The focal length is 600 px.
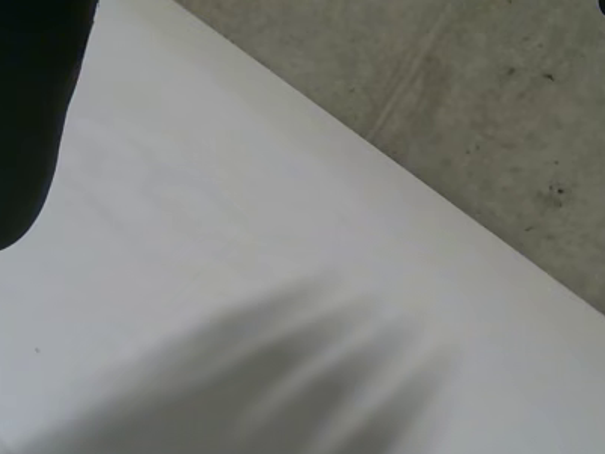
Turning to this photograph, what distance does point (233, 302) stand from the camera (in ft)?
0.957

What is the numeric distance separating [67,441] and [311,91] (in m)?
0.588

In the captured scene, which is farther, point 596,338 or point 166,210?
point 596,338

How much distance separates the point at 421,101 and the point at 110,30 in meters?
0.331

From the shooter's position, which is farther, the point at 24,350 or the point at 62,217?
the point at 62,217

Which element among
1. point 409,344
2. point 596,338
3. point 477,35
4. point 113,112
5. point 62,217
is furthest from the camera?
point 477,35

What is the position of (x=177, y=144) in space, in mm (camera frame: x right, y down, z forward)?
(-85, -57, 414)

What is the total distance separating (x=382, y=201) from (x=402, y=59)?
0.222m

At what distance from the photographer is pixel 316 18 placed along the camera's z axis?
70.9cm

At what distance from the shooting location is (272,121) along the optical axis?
561 mm

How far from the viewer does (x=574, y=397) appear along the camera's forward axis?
0.382 m

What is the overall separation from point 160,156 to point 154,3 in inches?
16.36

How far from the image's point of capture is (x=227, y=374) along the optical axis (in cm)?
24.8

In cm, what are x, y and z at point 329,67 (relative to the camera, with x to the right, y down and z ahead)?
(3.3, -19.4, 71.1)

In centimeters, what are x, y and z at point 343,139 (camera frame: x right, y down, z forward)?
(4.4, -9.4, 63.3)

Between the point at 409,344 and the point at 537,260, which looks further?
the point at 537,260

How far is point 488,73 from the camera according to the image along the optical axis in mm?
618

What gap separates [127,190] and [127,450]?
0.517 ft

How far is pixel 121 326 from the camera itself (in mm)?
244

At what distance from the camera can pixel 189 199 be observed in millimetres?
350

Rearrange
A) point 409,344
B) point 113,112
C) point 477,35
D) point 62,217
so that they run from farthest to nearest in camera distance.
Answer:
point 477,35 > point 113,112 > point 409,344 > point 62,217

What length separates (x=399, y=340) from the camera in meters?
0.333
